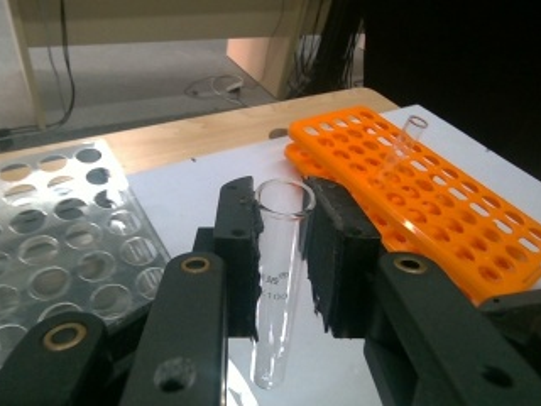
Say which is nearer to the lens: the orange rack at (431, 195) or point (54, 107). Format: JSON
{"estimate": "orange rack at (431, 195)"}

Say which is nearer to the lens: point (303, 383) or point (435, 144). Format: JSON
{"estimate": "point (303, 383)"}

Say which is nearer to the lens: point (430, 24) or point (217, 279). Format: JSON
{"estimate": "point (217, 279)"}

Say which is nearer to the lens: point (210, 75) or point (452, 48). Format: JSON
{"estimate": "point (452, 48)"}

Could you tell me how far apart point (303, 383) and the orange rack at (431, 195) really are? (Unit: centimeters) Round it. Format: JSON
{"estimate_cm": 20}

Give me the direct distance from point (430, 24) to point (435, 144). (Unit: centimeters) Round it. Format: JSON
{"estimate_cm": 86}

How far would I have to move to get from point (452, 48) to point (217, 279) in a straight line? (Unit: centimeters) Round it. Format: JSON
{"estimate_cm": 129}

